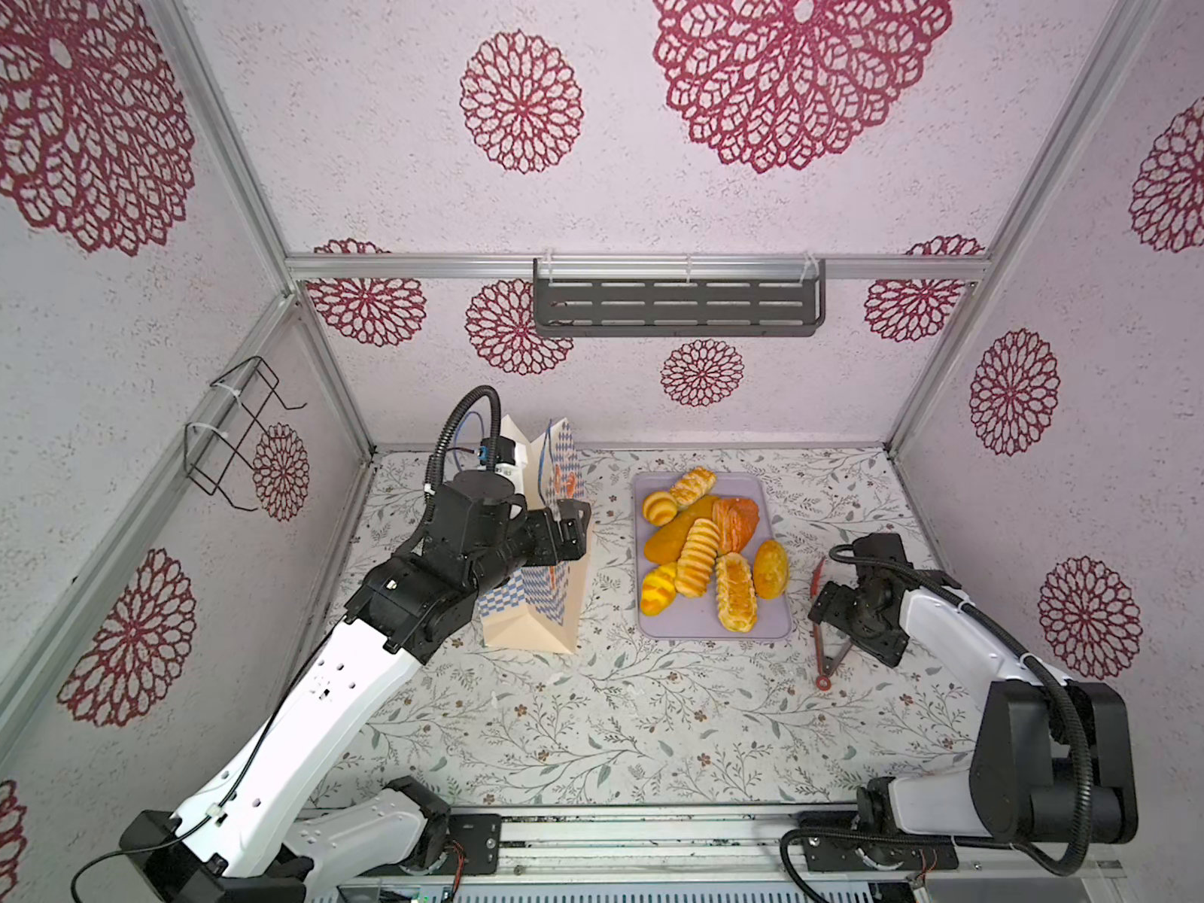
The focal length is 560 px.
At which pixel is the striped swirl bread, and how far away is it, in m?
(693, 574), 0.972 m
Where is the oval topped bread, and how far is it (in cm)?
(737, 600), 95.0 cm
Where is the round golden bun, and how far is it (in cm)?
(771, 563), 98.9 cm
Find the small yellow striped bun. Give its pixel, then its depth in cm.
(659, 587), 97.7 cm
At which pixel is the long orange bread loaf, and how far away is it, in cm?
(665, 546), 102.2 cm
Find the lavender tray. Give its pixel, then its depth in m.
(687, 616), 0.976 m
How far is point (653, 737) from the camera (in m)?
0.85
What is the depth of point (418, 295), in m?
1.01
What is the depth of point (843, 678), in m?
0.91
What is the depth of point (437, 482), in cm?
49.2
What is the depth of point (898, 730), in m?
0.86
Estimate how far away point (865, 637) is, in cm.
79.3
